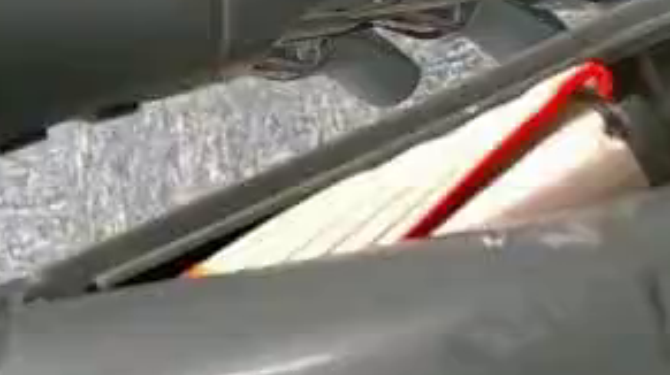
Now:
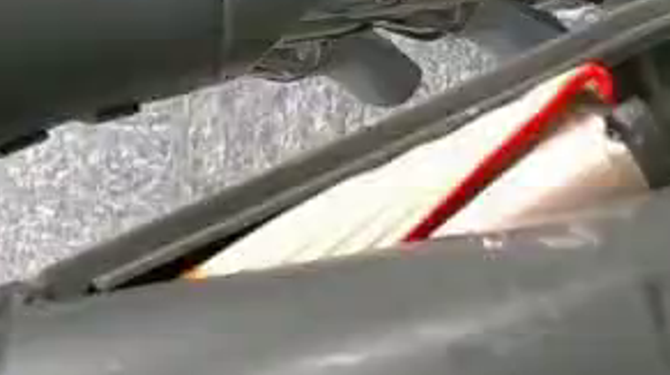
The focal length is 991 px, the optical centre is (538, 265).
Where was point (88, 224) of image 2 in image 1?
out of view
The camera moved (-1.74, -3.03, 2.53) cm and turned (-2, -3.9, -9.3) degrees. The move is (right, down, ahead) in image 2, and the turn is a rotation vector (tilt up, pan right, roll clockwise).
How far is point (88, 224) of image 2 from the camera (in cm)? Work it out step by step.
Same point in image 1: out of view, so can't triangulate
Depth ≈ 116.0 cm
